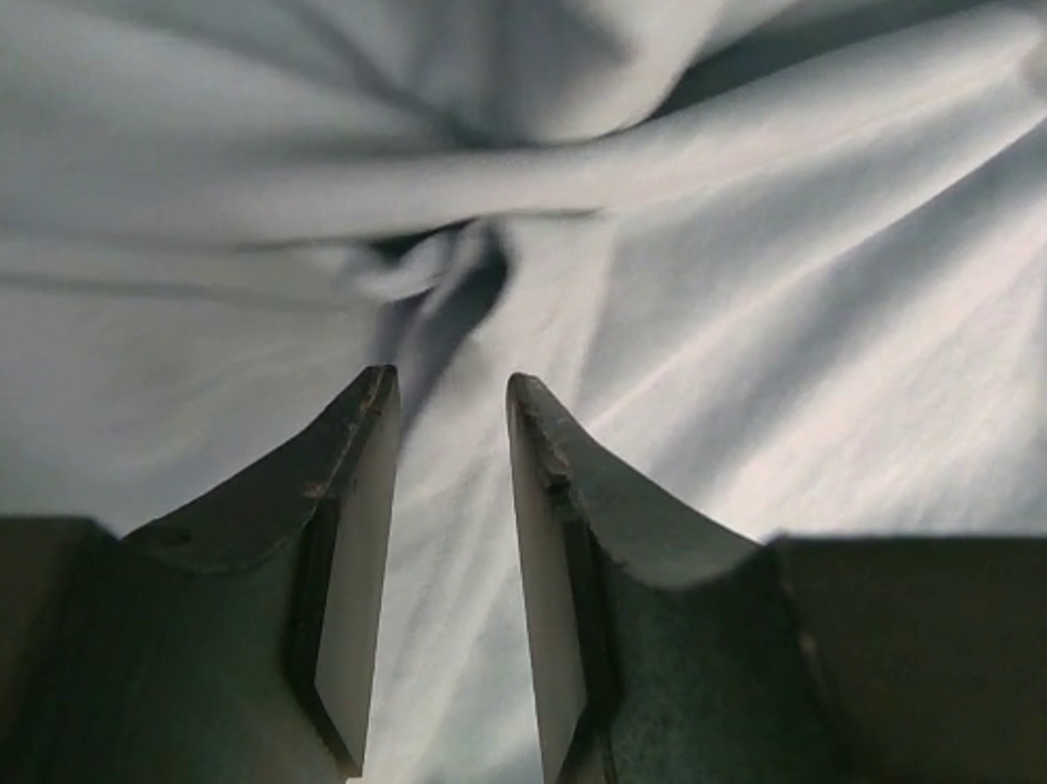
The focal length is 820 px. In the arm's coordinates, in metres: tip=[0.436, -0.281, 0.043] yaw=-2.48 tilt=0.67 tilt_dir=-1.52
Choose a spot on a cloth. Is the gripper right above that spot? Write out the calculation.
Cloth: pixel (336, 79)
Spot straight below the gripper: (408, 347)
Gap right in the picture ≈ -0.014 m
Gap up in the picture ≈ 0.054 m
Picture right, in the arm's axes = (cos(yaw), sin(yaw)) = (cos(-2.48), sin(-2.48)) = (-0.789, -0.614)
Picture up, in the arm's axes = (-sin(yaw), cos(yaw)) = (0.614, -0.789)
Move = gap right · picture right + gap up · picture up = -0.014 · (-0.789, -0.614) + 0.054 · (0.614, -0.789) = (0.044, -0.034) m
New position = tip + move = (0.436, -0.281) + (0.044, -0.034) = (0.480, -0.315) m
Length of the move = √(0.044² + (-0.034)²) = 0.056 m
Lined up (within 0.02 m)? 0.056 ≥ 0.02, so no
